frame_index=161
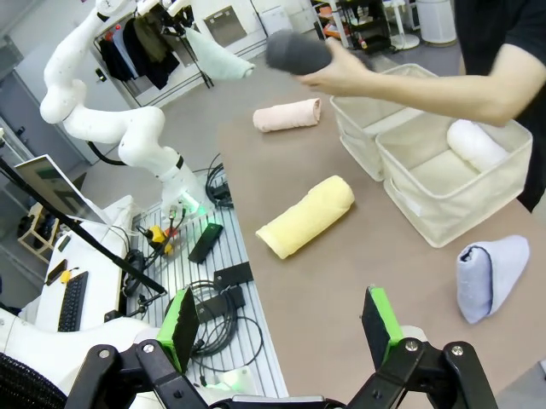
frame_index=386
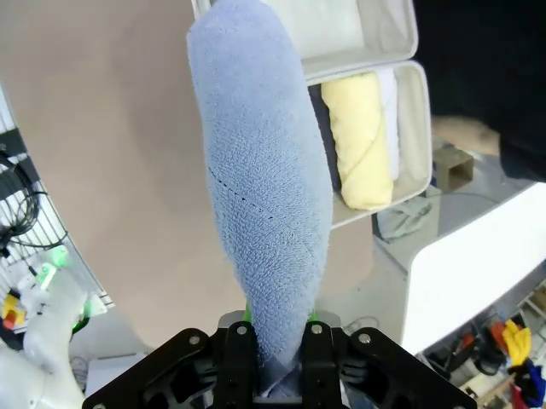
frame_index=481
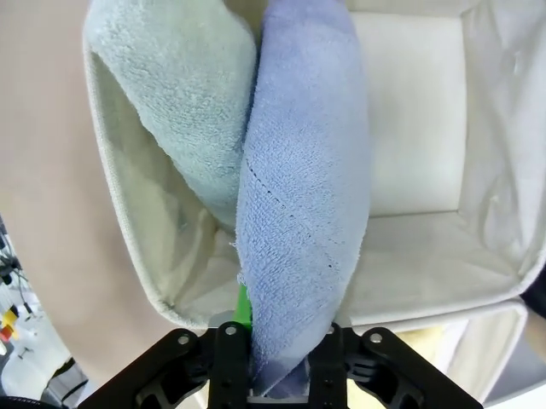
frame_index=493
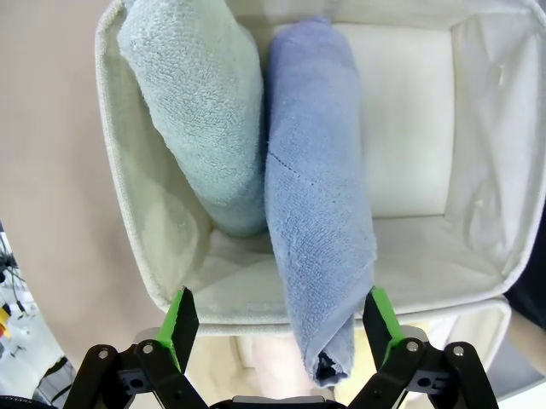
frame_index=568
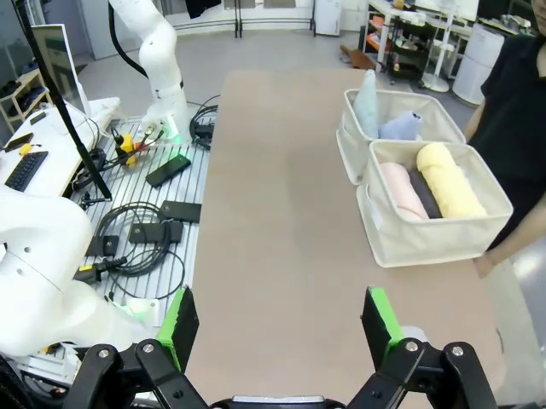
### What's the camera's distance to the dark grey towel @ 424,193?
24.1 in

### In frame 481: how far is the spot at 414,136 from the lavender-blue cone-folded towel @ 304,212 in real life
8.0 in

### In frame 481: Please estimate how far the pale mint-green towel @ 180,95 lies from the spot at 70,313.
18.4 in

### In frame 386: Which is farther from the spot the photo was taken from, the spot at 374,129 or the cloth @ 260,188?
The spot at 374,129

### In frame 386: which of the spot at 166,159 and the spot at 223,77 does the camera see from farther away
The spot at 166,159

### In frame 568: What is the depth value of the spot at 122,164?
38.2 in

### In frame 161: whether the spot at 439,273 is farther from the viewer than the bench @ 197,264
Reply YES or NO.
NO

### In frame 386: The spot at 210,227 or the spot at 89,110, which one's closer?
The spot at 89,110

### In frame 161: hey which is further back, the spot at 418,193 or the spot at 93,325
The spot at 93,325

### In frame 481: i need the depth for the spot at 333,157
4.8 in

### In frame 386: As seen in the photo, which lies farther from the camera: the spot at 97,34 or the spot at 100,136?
The spot at 100,136

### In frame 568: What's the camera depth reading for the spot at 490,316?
19.7 in

